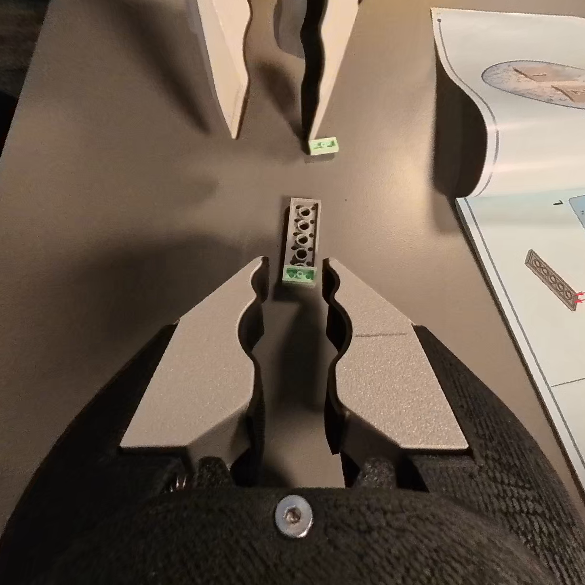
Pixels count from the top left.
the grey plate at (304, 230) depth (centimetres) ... 16.5
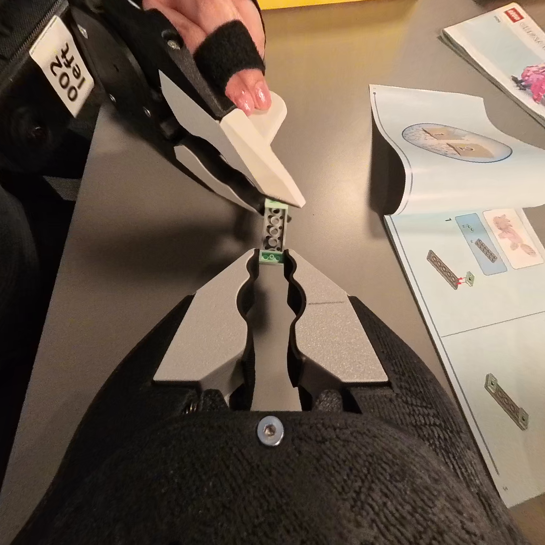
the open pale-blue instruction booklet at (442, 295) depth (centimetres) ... 17.4
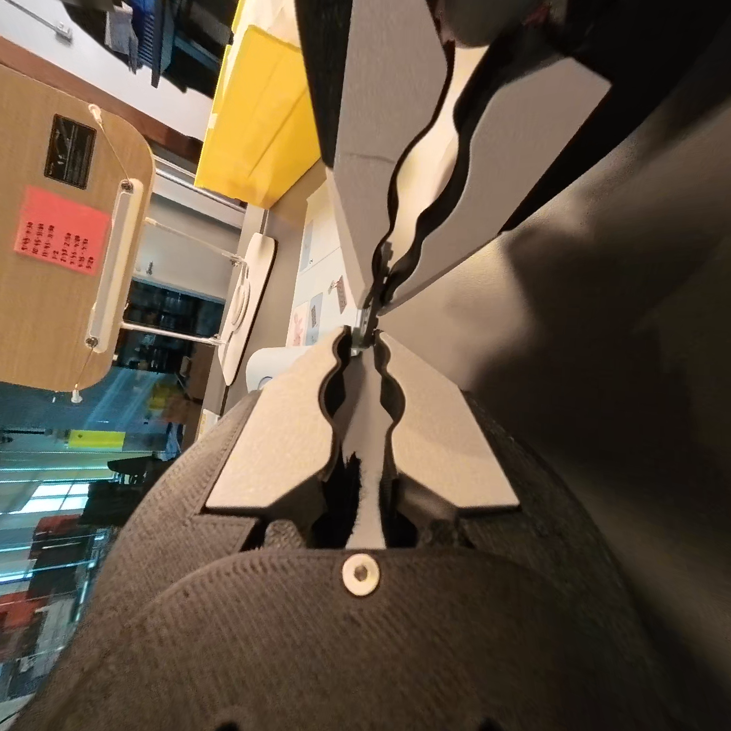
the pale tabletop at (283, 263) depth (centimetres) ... 37.8
